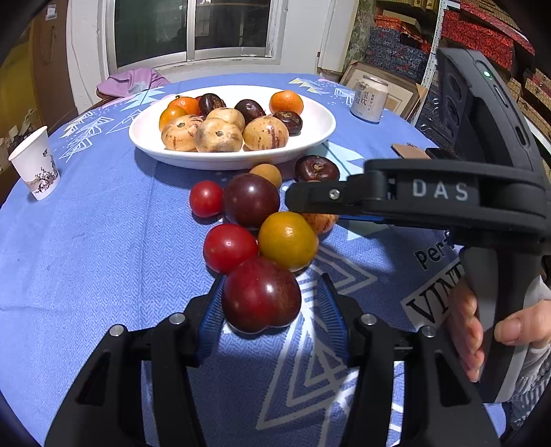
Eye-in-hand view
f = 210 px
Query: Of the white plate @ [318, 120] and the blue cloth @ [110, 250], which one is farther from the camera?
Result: white plate
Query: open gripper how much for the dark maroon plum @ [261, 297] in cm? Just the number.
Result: 3.8
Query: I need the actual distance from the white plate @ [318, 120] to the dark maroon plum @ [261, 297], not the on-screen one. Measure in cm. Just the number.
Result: 24.9
